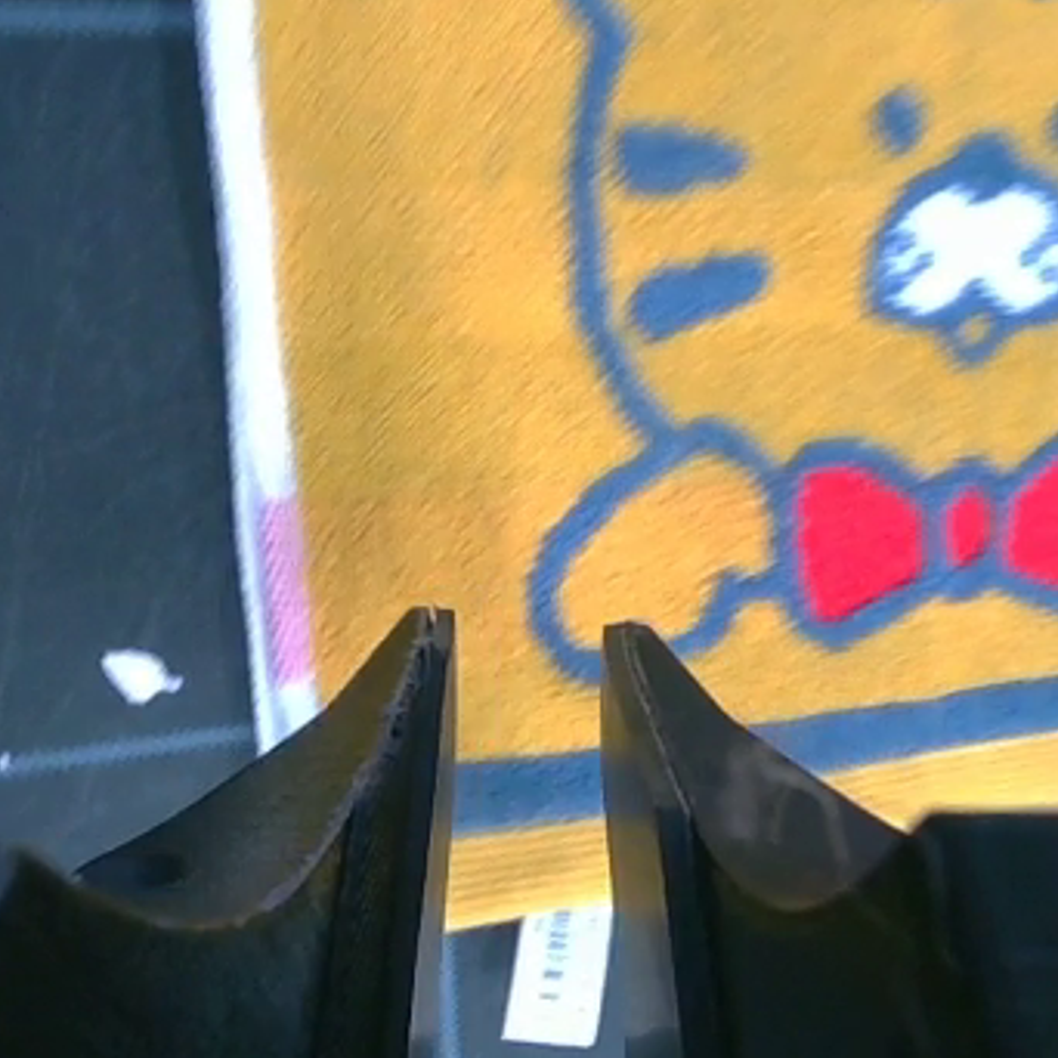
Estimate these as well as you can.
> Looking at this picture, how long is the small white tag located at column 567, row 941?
Best guess, 23 mm.
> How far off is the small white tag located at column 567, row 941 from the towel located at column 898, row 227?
Looks like 133 mm.
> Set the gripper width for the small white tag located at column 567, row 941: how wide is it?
Probably around 16 mm.
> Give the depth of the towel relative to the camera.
About 201 mm from the camera.
